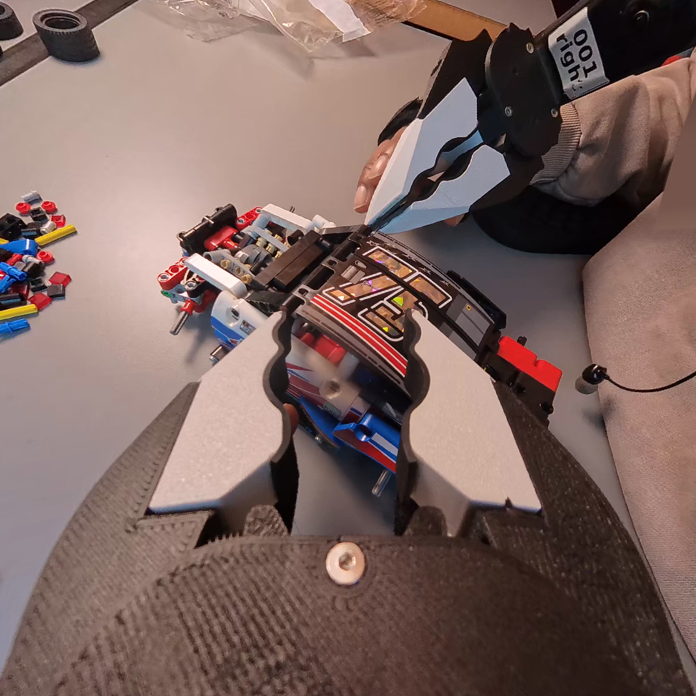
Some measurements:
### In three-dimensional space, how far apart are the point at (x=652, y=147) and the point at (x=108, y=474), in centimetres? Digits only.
42.6

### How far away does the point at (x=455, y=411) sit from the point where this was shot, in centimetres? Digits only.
8.3

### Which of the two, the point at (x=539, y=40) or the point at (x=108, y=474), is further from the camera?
point at (x=539, y=40)

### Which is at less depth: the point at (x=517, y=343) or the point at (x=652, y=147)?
point at (x=517, y=343)

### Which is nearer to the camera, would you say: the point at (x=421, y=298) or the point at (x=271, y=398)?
point at (x=271, y=398)

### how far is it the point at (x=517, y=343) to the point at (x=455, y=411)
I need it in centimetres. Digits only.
13.0

